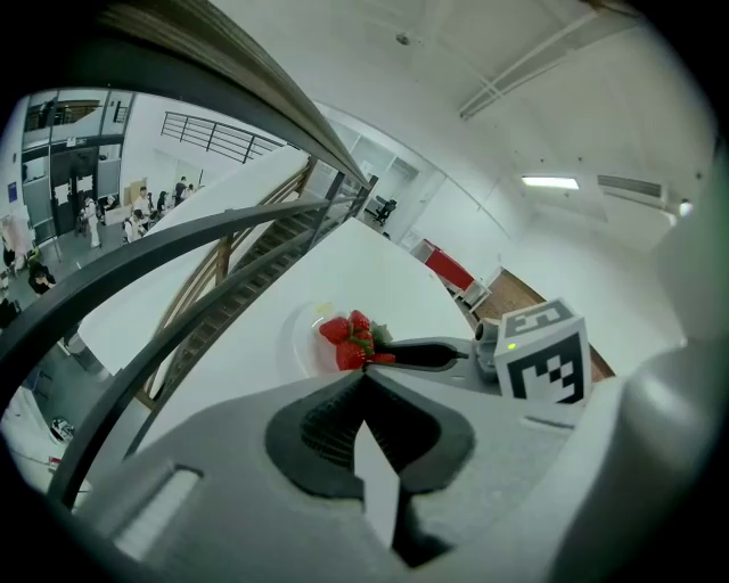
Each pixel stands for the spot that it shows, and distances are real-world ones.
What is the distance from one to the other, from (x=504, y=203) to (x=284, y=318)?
4.88 m

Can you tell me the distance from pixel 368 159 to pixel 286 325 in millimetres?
5936

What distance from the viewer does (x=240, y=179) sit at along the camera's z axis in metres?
1.75

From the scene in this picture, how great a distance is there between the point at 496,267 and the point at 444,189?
2.41 m

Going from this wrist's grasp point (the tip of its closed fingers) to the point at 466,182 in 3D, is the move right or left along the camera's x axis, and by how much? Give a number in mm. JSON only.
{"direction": "right", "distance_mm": 2194}

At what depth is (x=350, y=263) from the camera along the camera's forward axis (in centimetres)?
43.7

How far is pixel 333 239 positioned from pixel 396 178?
22.696 feet

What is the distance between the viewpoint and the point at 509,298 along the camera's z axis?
10.691 ft

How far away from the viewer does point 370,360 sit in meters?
0.18

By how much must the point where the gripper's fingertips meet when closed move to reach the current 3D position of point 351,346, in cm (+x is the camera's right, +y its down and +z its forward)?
(-2.1, 1.0, 6.8)

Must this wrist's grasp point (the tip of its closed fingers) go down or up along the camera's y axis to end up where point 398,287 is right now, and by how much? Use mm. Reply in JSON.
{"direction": "up", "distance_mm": 54}

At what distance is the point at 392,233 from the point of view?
5049 mm

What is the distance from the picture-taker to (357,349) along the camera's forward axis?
178mm

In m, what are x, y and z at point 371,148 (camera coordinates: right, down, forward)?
(0.264, -4.246, 4.389)

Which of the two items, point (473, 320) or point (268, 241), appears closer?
point (268, 241)

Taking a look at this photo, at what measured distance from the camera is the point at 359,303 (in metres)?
0.32

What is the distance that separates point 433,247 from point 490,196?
1.91m

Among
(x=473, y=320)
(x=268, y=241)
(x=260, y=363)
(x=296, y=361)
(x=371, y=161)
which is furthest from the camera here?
(x=371, y=161)

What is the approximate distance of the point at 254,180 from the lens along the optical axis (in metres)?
2.01

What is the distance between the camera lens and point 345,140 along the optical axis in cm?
427.7

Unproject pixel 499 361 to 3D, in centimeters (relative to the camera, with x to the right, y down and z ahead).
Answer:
(10.9, 5.9, 11.0)

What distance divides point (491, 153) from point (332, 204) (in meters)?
4.20

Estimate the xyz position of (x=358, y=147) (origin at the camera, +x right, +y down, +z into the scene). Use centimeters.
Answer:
(-15.2, -430.2, 439.9)

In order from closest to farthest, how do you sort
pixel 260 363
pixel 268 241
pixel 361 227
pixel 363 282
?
pixel 260 363
pixel 363 282
pixel 361 227
pixel 268 241

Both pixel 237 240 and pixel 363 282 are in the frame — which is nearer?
pixel 363 282

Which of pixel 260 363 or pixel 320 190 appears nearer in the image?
pixel 260 363

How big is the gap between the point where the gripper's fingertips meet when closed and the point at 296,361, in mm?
101
